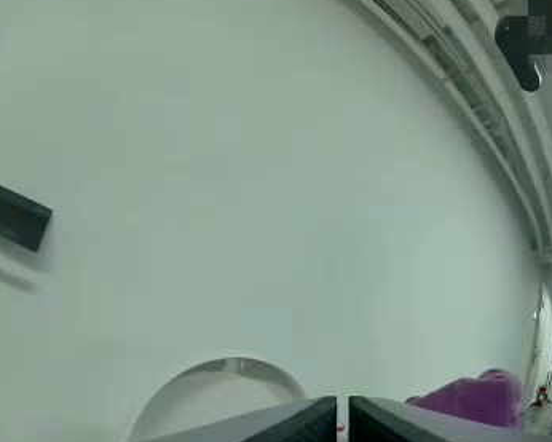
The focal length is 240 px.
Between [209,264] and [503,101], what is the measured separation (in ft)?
5.668

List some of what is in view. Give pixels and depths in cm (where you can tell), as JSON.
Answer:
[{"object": "lid", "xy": [217, 390], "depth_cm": 32.7}, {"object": "cloth", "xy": [474, 393]}]

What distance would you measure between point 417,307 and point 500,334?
136.0cm

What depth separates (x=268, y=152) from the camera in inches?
27.98

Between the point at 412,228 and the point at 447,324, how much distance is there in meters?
0.575

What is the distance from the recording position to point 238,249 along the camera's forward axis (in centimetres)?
62.6

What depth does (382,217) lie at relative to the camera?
0.852 metres

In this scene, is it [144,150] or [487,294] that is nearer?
[144,150]

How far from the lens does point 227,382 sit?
336 millimetres

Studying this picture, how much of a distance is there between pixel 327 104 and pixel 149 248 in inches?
27.90

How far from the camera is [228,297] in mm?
592

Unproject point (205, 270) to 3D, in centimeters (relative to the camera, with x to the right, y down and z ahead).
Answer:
(-17.3, 11.3, 58.5)

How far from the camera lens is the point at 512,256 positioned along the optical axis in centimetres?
151.7

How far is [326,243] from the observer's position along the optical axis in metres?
0.733

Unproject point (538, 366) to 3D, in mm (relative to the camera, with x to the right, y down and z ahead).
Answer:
(4087, 2108, 1872)

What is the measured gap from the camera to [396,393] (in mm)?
733

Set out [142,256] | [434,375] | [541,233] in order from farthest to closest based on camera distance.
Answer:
[541,233]
[434,375]
[142,256]

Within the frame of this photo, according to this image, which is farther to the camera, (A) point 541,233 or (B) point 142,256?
(A) point 541,233
